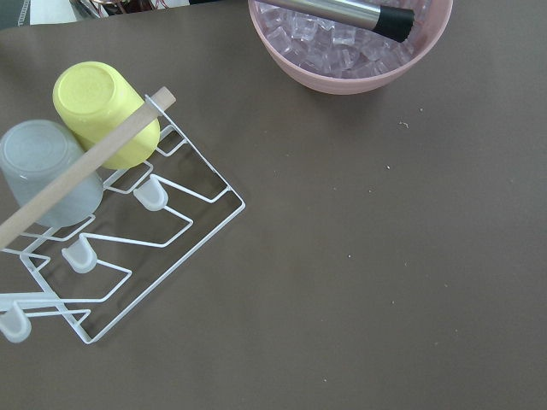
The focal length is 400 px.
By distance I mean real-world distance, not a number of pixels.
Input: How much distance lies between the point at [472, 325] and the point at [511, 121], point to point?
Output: 232 millimeters.
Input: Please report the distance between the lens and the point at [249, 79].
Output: 475 millimeters.
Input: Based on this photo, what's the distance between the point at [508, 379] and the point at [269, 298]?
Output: 256 millimeters.
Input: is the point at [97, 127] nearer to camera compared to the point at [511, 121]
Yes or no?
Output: Yes.
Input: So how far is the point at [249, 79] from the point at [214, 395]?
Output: 356 millimeters.
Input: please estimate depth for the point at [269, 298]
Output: 428 millimeters.
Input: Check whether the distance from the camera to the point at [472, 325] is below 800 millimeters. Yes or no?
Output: Yes.
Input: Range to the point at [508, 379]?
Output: 401 millimeters.
